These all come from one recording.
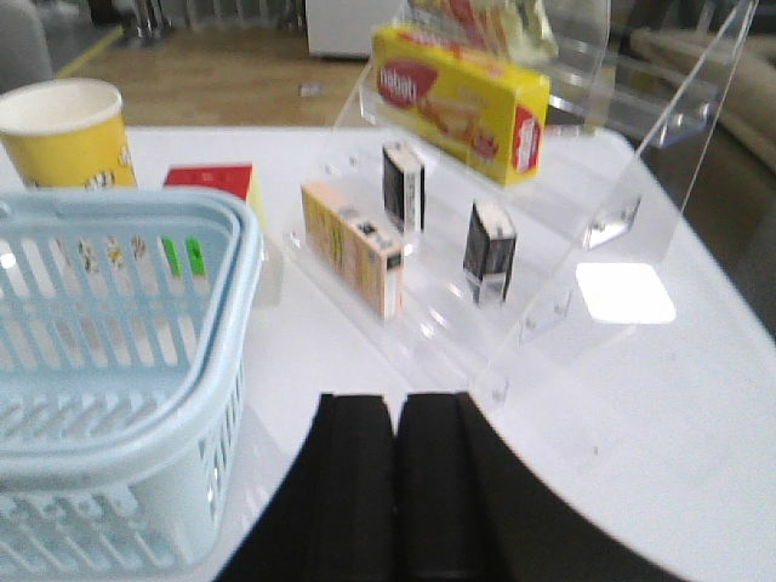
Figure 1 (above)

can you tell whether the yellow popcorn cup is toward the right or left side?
left

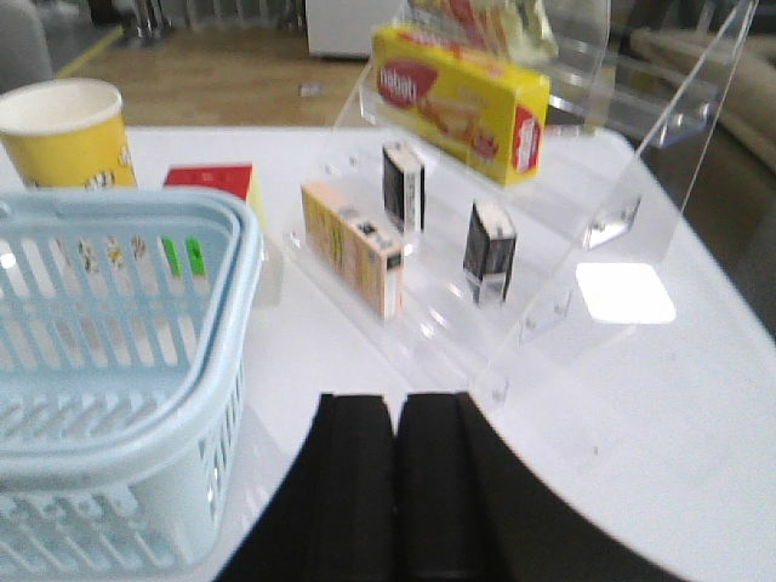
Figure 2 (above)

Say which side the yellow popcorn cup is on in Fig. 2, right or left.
left

